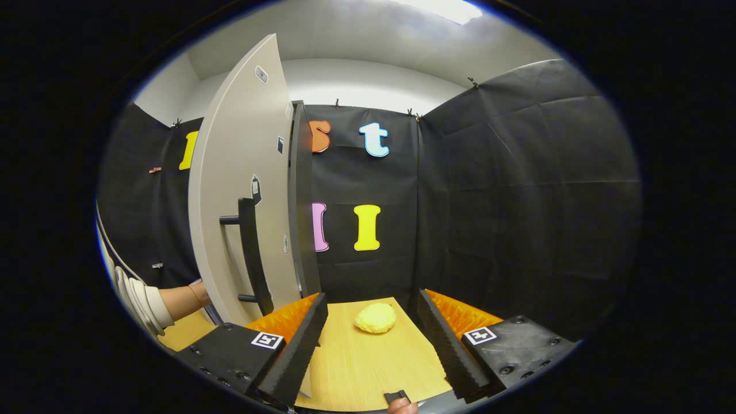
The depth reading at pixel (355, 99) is 101.9 centimeters.
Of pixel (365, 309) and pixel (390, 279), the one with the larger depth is pixel (390, 279).
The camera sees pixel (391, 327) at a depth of 58.2 centimeters.
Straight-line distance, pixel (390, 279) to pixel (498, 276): 67.3 centimeters.
